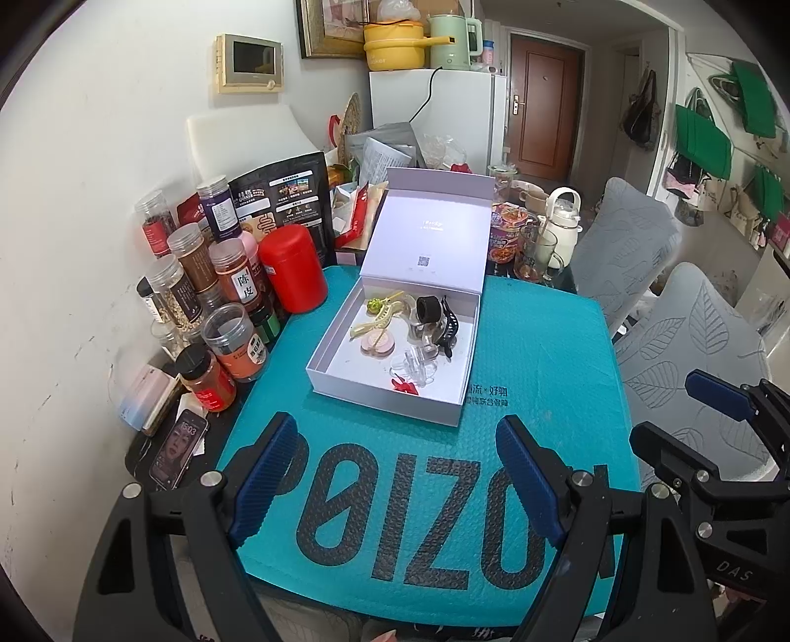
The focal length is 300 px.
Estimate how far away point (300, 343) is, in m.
0.518
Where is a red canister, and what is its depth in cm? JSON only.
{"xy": [286, 253], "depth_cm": 47.6}
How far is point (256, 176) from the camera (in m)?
0.472
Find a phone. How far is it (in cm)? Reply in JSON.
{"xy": [174, 456], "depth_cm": 36.4}
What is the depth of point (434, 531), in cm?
30.3
